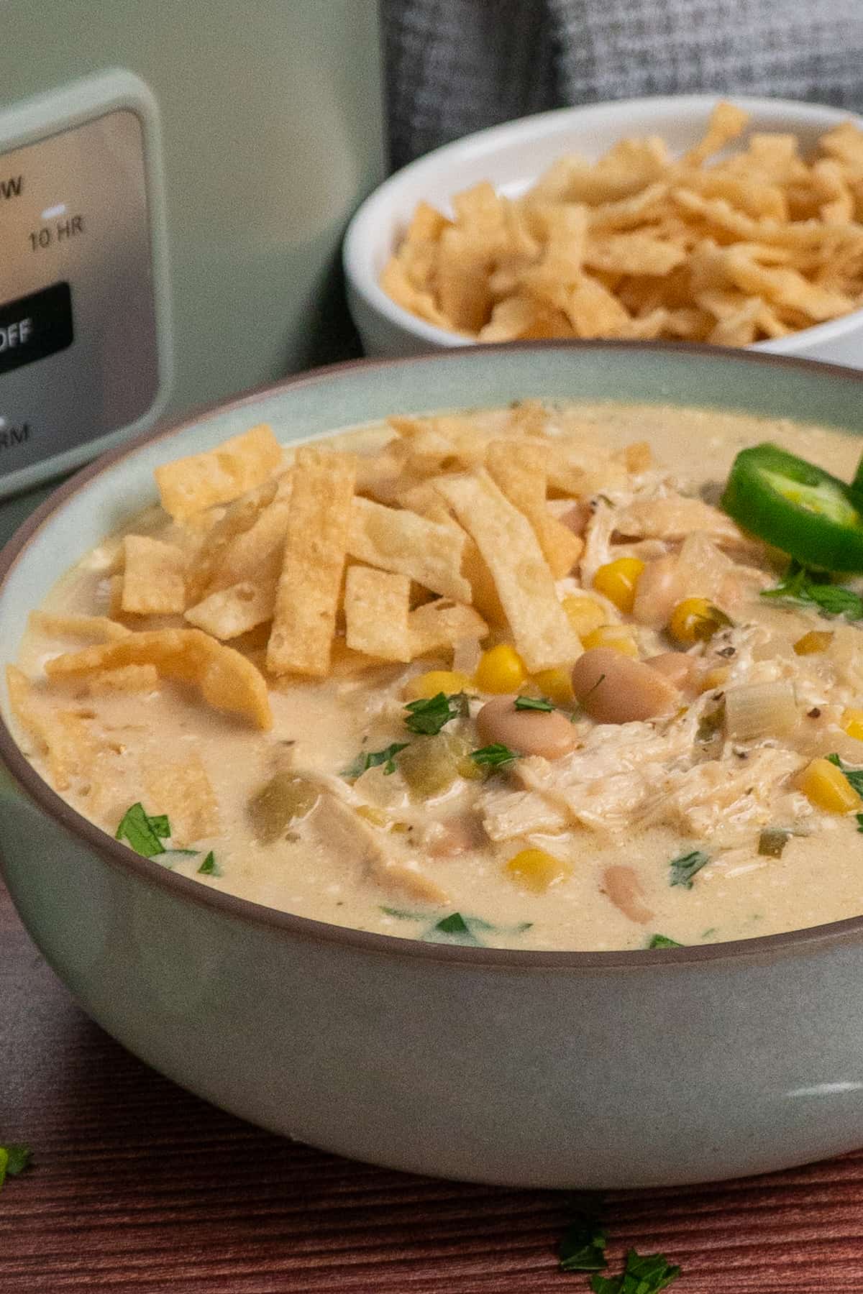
The spot at <303, 659> sits 38 centimetres from the camera.
The photo places the tortilla strip garnish @ <313, 563> at a depth of 38 centimetres.
The segment joining the tortilla strip garnish @ <313, 563> and the spot at <836, 673> has a length of 8 centimetres.
The camera depth at the spot at <660, 812> is 35 centimetres.
